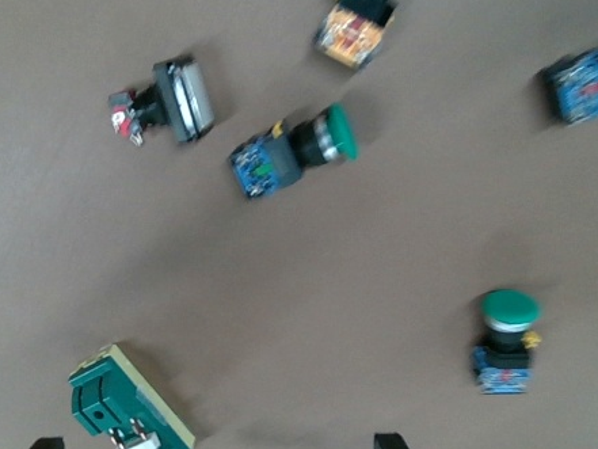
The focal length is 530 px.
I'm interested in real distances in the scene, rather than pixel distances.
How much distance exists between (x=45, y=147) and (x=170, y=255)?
0.388ft

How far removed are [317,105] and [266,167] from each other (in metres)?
0.056

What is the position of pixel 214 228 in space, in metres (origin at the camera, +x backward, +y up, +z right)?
(-0.385, -0.003, -0.062)

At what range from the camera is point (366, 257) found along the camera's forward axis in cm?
39.3

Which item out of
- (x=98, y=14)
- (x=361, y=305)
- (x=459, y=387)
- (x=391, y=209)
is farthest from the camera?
(x=459, y=387)

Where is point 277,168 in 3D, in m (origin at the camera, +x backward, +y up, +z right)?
(-0.336, 0.035, -0.014)

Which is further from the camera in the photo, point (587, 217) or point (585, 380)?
point (585, 380)

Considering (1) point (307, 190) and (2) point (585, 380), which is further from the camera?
(2) point (585, 380)

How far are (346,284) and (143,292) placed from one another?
159mm

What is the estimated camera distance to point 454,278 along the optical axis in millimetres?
400

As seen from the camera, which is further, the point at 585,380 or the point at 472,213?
the point at 585,380

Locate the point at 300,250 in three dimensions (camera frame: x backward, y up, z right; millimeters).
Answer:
(-392, -20, 0)

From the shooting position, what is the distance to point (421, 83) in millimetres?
347

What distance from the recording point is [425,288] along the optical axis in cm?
40.3

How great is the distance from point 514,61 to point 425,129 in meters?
0.066

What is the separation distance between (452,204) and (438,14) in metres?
0.124

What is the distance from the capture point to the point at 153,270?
0.399 m

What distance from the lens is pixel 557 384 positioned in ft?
1.428

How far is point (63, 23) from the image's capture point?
33.3 centimetres

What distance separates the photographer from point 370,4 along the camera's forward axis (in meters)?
0.304

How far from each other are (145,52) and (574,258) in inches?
13.07

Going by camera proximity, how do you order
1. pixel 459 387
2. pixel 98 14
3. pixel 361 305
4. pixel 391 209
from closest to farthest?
pixel 98 14
pixel 391 209
pixel 361 305
pixel 459 387

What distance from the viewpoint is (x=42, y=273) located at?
1.311 ft
